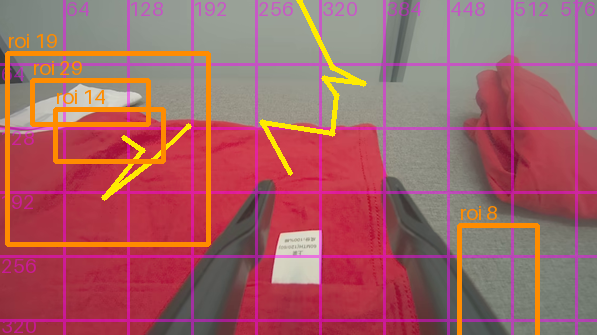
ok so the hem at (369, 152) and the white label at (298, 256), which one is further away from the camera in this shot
hem
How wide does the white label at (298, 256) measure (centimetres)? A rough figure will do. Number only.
3
